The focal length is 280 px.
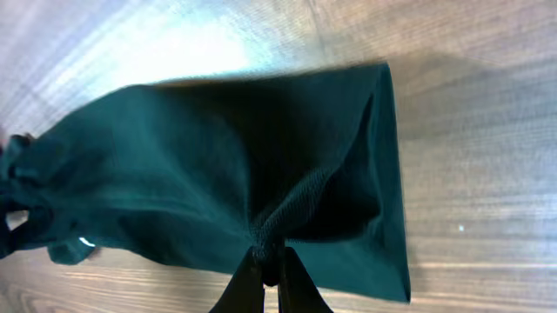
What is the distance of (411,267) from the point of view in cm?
20.8

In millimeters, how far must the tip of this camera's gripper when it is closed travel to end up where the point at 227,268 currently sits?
213

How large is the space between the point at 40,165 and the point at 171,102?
0.244 m

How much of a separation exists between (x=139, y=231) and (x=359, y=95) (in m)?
0.276

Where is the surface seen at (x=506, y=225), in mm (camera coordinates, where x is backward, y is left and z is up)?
(-171, -141, -43)

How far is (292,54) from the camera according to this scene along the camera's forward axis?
7.74 inches

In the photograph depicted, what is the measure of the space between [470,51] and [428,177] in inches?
3.05

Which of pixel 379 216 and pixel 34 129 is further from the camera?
pixel 34 129

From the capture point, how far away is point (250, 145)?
8.55 inches

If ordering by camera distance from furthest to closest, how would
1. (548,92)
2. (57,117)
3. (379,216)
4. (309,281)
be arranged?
(57,117), (379,216), (548,92), (309,281)

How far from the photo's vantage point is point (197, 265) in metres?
0.306

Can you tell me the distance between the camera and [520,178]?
16.0 centimetres

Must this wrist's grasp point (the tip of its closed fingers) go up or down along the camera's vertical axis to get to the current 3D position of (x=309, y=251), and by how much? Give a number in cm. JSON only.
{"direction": "down", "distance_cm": 4.1}

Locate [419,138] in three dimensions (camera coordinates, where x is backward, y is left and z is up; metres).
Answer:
(-0.177, -0.091, 0.011)

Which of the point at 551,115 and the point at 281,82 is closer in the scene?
the point at 551,115

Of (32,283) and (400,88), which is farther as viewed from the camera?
(32,283)

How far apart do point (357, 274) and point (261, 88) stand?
6.35 inches

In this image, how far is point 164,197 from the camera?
10.85 inches

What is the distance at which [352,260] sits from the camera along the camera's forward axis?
212 millimetres

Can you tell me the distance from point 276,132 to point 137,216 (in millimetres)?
202

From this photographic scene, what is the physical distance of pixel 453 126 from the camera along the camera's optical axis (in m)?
0.167

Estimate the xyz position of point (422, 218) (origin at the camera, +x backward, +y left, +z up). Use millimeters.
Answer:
(-192, -101, -43)

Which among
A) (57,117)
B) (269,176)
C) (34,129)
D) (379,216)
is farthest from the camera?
(34,129)

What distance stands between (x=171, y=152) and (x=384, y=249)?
188 mm

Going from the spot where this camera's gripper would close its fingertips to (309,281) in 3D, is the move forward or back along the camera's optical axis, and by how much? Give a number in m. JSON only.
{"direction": "back", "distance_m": 0.027}

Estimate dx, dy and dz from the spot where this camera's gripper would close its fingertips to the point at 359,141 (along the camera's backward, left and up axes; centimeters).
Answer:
(-9.1, -5.6, 4.4)

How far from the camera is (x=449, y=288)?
0.200 meters
